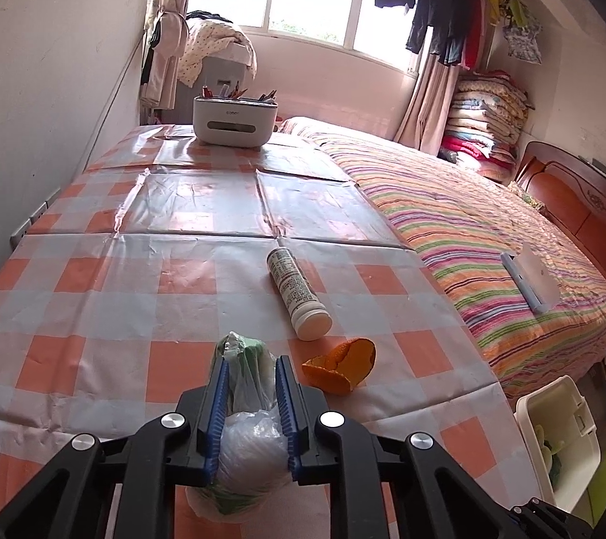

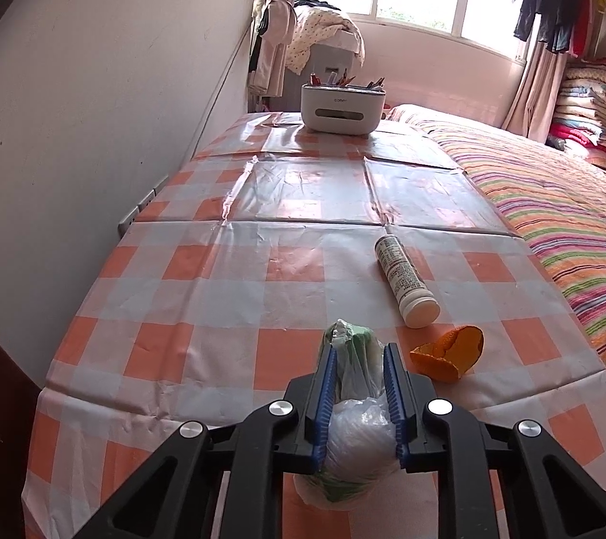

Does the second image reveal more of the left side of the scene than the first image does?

Yes.

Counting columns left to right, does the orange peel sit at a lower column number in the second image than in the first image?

No.

